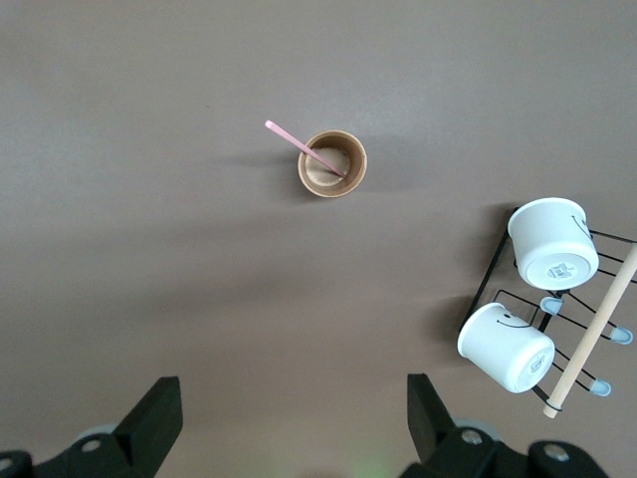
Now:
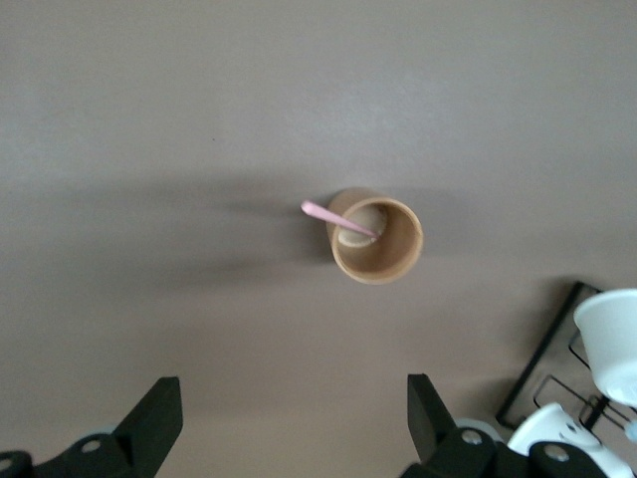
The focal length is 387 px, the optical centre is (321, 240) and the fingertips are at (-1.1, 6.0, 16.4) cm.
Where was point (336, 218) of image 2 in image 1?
[299, 144]
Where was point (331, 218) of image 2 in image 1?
[294, 142]
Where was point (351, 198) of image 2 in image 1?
[315, 138]
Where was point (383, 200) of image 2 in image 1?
[335, 132]
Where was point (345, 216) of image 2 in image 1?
[308, 145]
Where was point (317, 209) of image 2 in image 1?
[276, 127]
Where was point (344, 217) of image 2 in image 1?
[307, 146]
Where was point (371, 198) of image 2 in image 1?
[326, 131]
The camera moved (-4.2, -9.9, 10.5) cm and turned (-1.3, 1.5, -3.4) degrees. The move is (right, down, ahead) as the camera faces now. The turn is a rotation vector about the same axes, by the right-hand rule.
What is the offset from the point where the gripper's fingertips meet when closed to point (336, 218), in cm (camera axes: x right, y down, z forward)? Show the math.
Same point in image 1: (299, 144)
Lens distortion: small
With the camera's turn undone = (299, 144) rotated by (1.3, -1.5, 3.4) degrees = (295, 133)
Disparity in y = 133 - 218 = -85 px
Pixels from centre = 133 - 240 = -107 px
Depth = (focal length * move down - pixels from centre * move ahead) / disparity = (387 * (-9.9) - (-107) * 10.5) / (-85) = (-3831.3 - (-1123.5)) / (-85) = -2707.8 / (-85) = 31.9 cm
Right of the camera = (x - centre x) * depth / focal length = (336 - 321) * 31.9 / 387 = 1.2 cm
Down from the camera = (y - centre y) * depth / focal length = (218 - 240) * 31.9 / 387 = -1.8 cm
From the fingertips = (right, down, depth) - fingertips = (1.2, -1.8, 31.9) - (-1.1, 6.0, 16.4) = (2.3, -7.8, 15.5) cm
Would closing now pinch that exact spot? no
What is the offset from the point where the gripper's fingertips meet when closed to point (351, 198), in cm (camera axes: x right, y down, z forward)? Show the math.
Same point in image 1: (315, 138)
Lens distortion: small
With the camera's turn undone = (315, 138) rotated by (1.3, -1.5, 3.4) degrees = (311, 128)
Disparity in y = 128 - 198 = -70 px
Pixels from centre = 128 - 240 = -112 px
Depth = (focal length * move down - pixels from centre * move ahead) / disparity = (387 * (-9.9) - (-112) * 10.5) / (-70) = (-3831.3 - (-1176)) / (-70) = -2655.3 / (-70) = 37.9 cm
Right of the camera = (x - centre x) * depth / focal length = (351 - 321) * 37.9 / 387 = 2.9 cm
Down from the camera = (y - centre y) * depth / focal length = (198 - 240) * 37.9 / 387 = -4.1 cm
From the fingertips = (right, down, depth) - fingertips = (2.9, -4.1, 37.9) - (-1.1, 6.0, 16.4) = (4.0, -10.1, 21.5) cm
Would closing now pinch that exact spot? no
